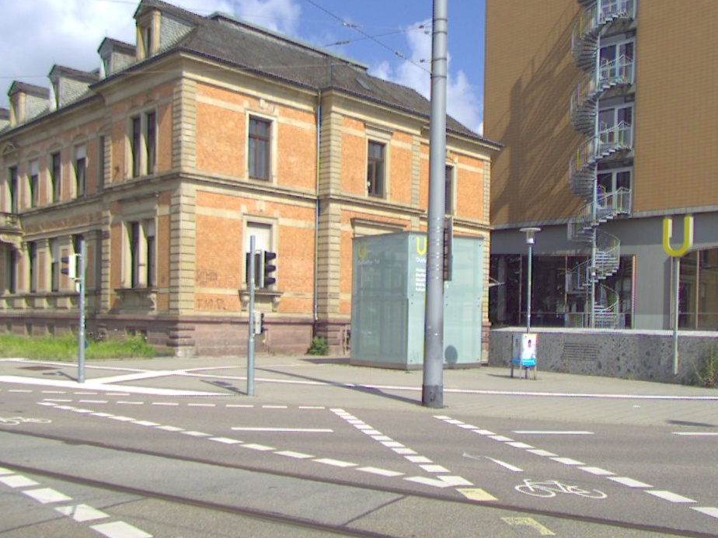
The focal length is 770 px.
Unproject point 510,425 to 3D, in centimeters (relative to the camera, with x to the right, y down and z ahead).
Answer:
(242, 243, 1237)

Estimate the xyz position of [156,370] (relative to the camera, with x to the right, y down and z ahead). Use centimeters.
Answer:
(-570, 274, 2123)

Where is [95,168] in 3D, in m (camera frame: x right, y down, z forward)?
(-11.86, -4.37, 34.48)

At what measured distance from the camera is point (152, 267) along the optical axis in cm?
3018

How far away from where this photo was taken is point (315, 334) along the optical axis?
3258 cm

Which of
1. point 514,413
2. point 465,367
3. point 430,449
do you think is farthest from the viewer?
point 465,367

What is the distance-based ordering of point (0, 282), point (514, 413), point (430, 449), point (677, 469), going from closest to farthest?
point (677, 469) → point (430, 449) → point (514, 413) → point (0, 282)

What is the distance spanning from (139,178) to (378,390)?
1659cm

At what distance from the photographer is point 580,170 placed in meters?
44.9

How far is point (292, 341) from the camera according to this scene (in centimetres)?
3188

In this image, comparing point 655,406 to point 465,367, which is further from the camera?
point 465,367

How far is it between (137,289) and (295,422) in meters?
19.9

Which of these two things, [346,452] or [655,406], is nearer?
[346,452]

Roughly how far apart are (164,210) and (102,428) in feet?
65.1

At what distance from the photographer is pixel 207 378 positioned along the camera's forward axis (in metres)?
19.3

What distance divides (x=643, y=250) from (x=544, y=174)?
7.85 meters

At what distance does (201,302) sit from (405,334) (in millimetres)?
8829

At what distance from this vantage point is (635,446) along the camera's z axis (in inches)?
413

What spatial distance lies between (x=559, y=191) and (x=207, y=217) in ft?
88.4

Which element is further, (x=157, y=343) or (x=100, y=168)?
(x=100, y=168)

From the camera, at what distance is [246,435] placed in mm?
9954

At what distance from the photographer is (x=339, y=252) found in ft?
108

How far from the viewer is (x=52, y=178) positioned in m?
38.1
